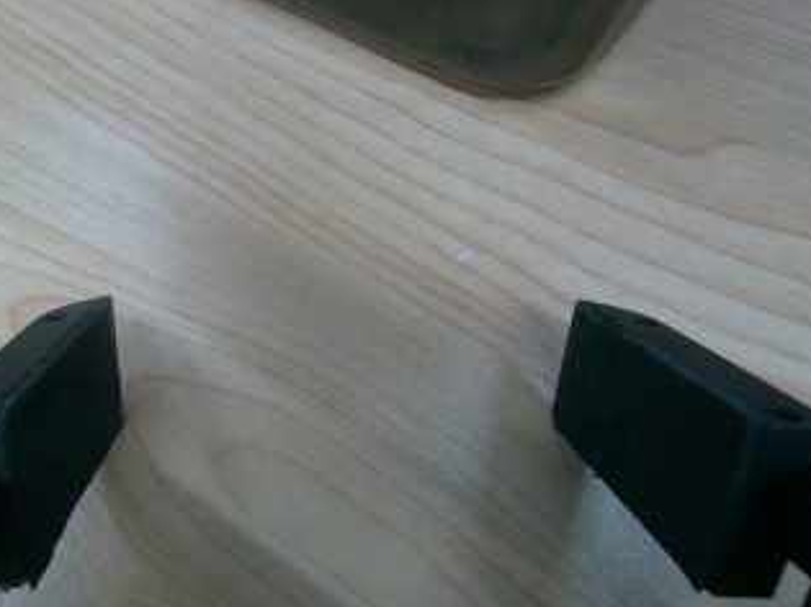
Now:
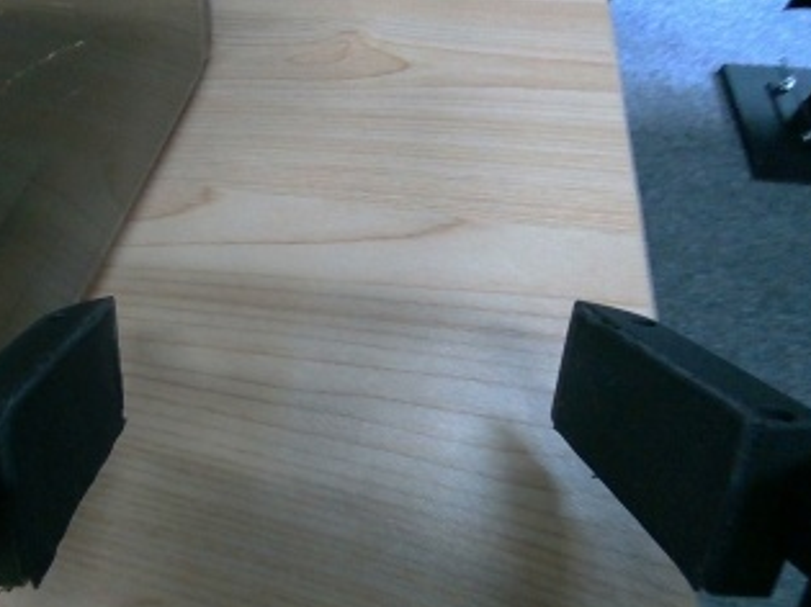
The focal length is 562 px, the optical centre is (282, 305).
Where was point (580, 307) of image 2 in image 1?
on the gripper
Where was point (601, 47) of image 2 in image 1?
out of view
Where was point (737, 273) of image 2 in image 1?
out of view
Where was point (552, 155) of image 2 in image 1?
out of view
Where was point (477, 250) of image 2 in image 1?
out of view
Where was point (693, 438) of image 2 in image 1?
on the gripper
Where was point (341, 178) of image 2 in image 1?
out of view
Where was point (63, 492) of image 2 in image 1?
on the gripper
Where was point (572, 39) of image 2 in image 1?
out of view
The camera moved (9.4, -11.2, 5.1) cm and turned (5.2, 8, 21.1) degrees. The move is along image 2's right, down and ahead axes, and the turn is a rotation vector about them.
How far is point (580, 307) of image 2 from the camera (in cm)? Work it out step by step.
Match in image 1: it moves with the camera, so can't triangulate
Depth by eye ≈ 8.5 cm
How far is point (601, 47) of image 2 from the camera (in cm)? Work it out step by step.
Match in image 1: out of view, so can't triangulate
Depth by eye ≈ 17.1 cm
